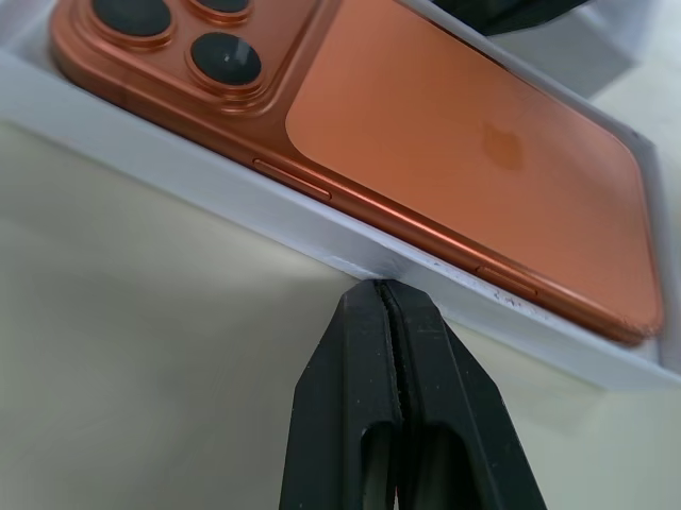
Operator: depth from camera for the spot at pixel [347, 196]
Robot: Roughly 85 mm.
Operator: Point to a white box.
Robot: [318, 239]
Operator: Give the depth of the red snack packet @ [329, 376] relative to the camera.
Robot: There isn't a red snack packet in this view.
